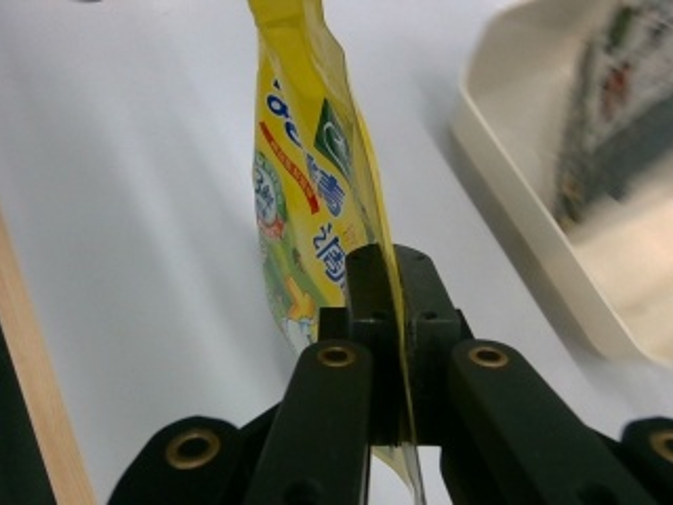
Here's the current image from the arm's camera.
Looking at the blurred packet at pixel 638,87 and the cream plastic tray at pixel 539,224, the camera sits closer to the blurred packet.
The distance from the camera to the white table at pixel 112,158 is 32.2 cm.
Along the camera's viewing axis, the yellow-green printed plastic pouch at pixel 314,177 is 14.5 cm out.
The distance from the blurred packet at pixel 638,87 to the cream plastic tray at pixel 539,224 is 9.1 cm.
